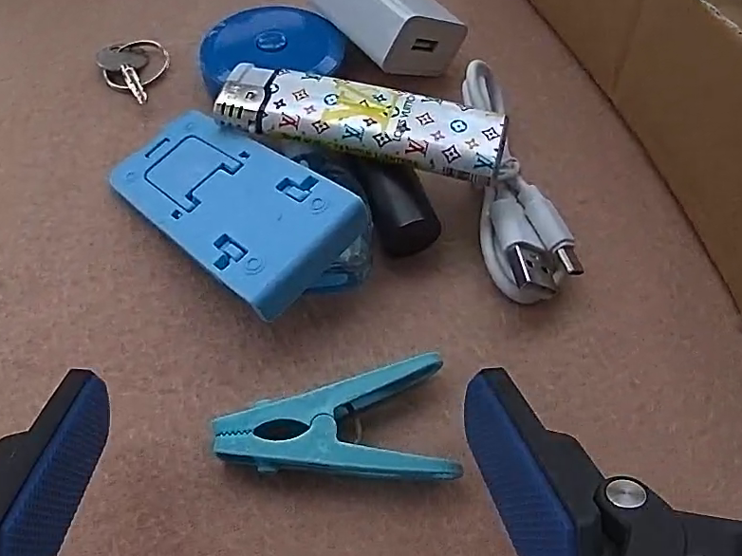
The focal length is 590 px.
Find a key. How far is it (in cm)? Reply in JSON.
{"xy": [117, 64], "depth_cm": 20.0}
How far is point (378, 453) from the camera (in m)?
0.113
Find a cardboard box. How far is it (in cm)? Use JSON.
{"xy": [702, 4], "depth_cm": 12.0}
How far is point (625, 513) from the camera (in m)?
0.065
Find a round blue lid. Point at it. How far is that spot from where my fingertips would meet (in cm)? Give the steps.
Where the fingertips would meet: at (286, 373), depth ≈ 13.1 cm
Round blue lid: at (280, 38), depth ≈ 18.8 cm
Forward = object depth − fingertip depth = 18.8 − 13.1 = 5.7 cm
Right of the fingertips ≈ -0.2 cm
Down from the fingertips ≈ -9.5 cm
Straight-line distance = √(forward² + right² + down²) = √(5.7² + (-0.2)² + (-9.5)²) = 11.1 cm
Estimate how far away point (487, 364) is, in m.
0.135
